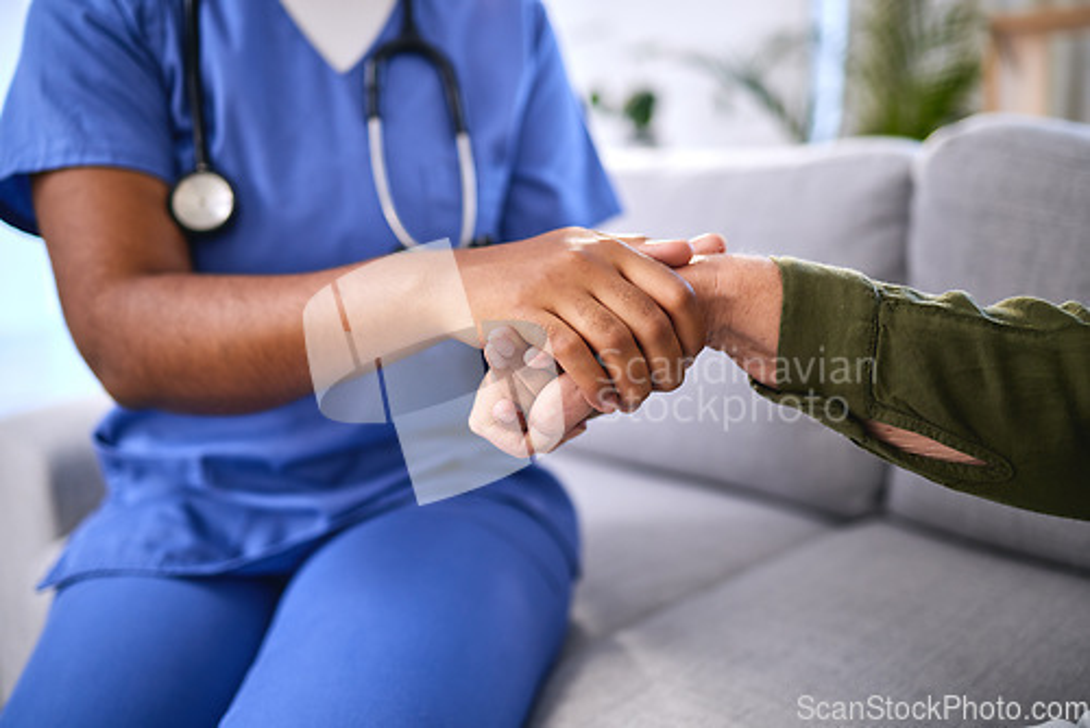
The width across the stethoscope chest piece works out to 4.5 centimetres.
